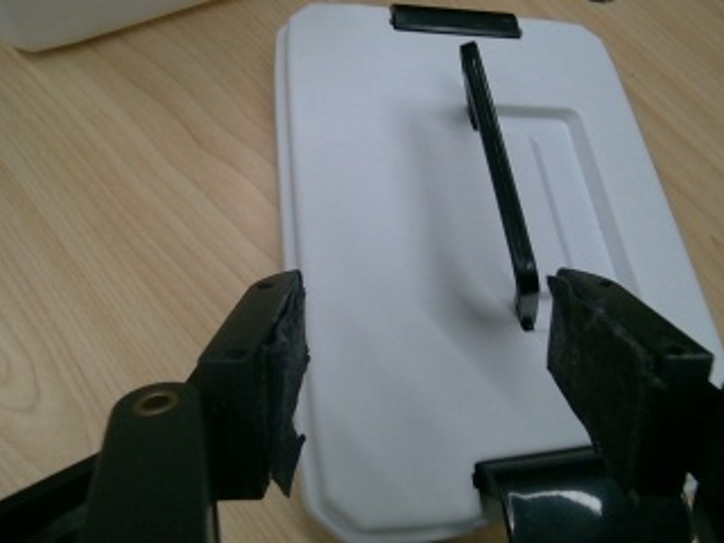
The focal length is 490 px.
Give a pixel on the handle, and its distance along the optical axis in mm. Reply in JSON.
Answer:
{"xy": [496, 170], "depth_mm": 171}

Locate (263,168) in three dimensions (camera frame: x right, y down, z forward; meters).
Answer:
(-0.045, -0.047, 0.228)

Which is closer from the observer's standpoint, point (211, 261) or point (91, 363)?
point (91, 363)

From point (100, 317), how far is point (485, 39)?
217 mm

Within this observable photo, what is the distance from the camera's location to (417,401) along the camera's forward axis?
0.557 feet

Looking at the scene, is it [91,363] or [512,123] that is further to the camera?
[512,123]

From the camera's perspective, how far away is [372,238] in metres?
0.192

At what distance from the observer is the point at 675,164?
0.885ft

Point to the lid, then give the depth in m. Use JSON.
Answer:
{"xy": [406, 281], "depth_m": 0.187}

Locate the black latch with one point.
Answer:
(455,21)

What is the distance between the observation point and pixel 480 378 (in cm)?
17.6

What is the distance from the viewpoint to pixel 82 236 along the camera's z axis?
20.2 cm

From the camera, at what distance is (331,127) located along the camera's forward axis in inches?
8.27

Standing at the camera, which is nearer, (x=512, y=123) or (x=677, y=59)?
(x=512, y=123)

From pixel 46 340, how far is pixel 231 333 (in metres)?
0.144

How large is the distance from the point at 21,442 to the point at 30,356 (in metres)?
0.030

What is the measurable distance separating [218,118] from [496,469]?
192 millimetres

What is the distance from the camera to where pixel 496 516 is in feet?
0.527

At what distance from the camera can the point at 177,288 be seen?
0.200m

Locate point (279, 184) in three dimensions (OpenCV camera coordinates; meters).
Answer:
(-0.034, -0.037, 0.208)
